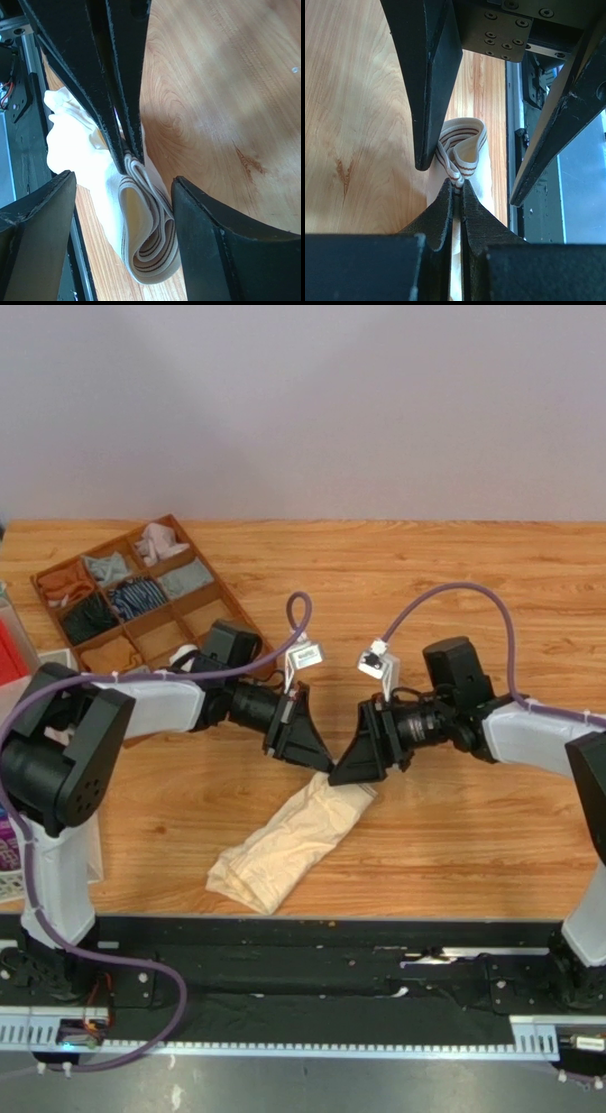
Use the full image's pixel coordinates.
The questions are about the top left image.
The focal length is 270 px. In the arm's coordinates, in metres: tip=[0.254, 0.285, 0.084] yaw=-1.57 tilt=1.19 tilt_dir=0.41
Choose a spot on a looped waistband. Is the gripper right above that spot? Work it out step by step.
Looped waistband: pixel (147, 232)
Going straight down, the gripper lands at: (121, 180)
Offset right in the image ~ 0.012 m
Offset up in the image ~ -0.027 m
Image right, in the arm's axes = (cos(yaw), sin(yaw)) = (cos(-1.57), sin(-1.57)) = (0.001, -1.000)
Image up, in the arm's axes = (-sin(yaw), cos(yaw)) = (1.000, 0.001)
Move = offset right * image right + offset up * image up = 0.012 * (0.001, -1.000) + (-0.027) * (1.000, 0.001) = (-0.027, -0.012) m
Target = tip + move = (0.254, 0.285) + (-0.027, -0.012) = (0.227, 0.273) m
Length of the move = sqrt((-0.027)**2 + (-0.012)**2) = 0.030 m
Lined up (within 0.02 m)? 0.030 >= 0.02, so no
